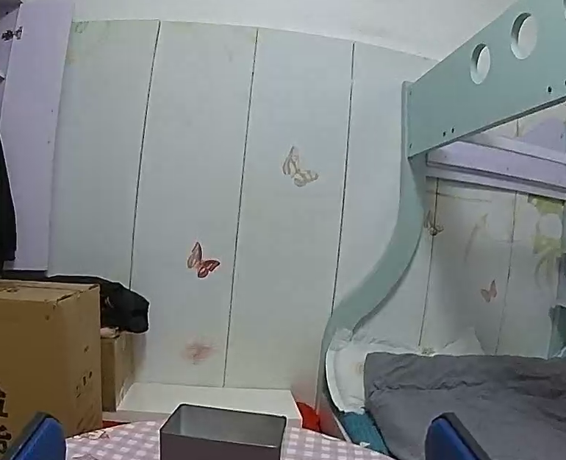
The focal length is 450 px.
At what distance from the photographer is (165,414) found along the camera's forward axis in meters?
1.37

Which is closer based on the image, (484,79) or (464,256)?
(484,79)

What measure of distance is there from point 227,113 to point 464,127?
2.896 ft

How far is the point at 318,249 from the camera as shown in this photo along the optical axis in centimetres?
174.8

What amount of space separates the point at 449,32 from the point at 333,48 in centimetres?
58.4

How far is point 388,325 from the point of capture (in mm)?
1767

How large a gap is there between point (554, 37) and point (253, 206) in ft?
3.96

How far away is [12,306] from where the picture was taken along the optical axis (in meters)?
0.93

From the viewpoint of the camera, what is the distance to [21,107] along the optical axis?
152.7cm

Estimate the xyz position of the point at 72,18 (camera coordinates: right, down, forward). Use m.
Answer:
(-0.858, -0.931, 1.639)

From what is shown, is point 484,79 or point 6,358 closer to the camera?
point 6,358

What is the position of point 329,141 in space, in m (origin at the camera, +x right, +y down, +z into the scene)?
(0.184, -0.347, 1.759)

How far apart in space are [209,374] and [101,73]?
1.28 meters

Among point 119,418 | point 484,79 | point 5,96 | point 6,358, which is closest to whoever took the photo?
point 6,358

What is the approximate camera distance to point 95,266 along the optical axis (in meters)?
1.64

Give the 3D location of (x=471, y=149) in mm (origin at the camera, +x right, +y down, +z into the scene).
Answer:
(788, -350, 1775)

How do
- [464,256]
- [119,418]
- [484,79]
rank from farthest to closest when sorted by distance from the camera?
1. [464,256]
2. [119,418]
3. [484,79]

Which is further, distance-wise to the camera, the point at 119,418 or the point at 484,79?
the point at 119,418

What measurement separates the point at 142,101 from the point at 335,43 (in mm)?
812

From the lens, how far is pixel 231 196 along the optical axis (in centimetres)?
171.4

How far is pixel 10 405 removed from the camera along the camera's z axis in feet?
3.05

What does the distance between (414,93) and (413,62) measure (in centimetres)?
21.9

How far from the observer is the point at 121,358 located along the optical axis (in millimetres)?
1433
